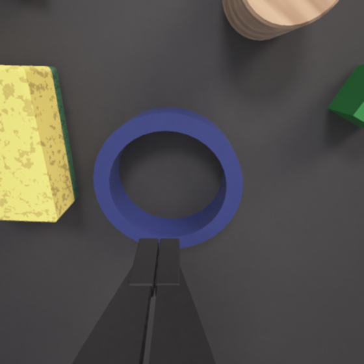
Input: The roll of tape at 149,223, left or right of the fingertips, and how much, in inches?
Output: Approximately 0.5 inches to the left.
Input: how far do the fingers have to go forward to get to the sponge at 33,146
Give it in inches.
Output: I'd say 1.3 inches.
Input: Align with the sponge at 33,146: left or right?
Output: Going by the photo, left.
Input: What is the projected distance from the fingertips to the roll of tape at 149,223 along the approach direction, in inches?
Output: Roughly 2.2 inches ahead of the tips.
